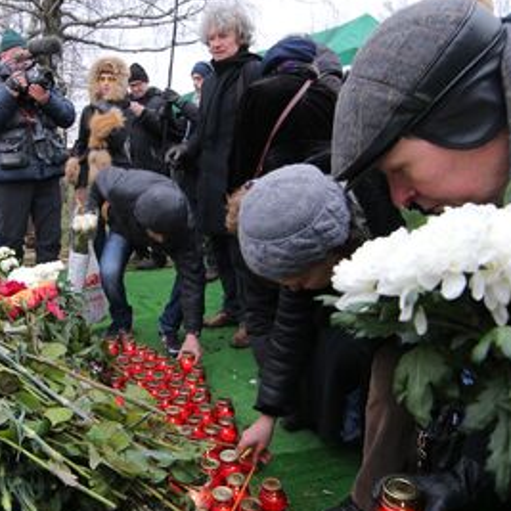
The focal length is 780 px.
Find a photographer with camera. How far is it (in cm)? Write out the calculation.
Location: (25, 142)
Edge pixels: (14, 31), (37, 263)
Apparent span = √((37 − 14)² + (263 − 31)²) = 233 px
Physical span ≈ 130.1 cm
Distance = focal length × physical span ÷ apparent span = 780 × 130.1 ÷ 233 = 435.5 cm
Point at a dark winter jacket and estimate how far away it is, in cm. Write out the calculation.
Location: (219, 136)
Edge pixels: (203, 230), (238, 52)
Apparent span = √((238 − 203)² + (230 − 52)²) = 181 px
Physical span ≈ 87.5 cm
Distance = focal length × physical span ÷ apparent span = 780 × 87.5 ÷ 181 = 377.1 cm
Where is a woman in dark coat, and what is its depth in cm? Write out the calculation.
Location: (219, 140)
Edge pixels: (215, 324), (222, 6)
Apparent span = √((222 − 215)² + (324 − 6)²) = 318 px
Physical span ≈ 152.0 cm
Distance = focal length × physical span ÷ apparent span = 780 × 152.0 ÷ 318 = 372.8 cm
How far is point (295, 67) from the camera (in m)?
2.983
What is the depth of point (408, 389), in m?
1.104
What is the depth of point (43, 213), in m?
4.649
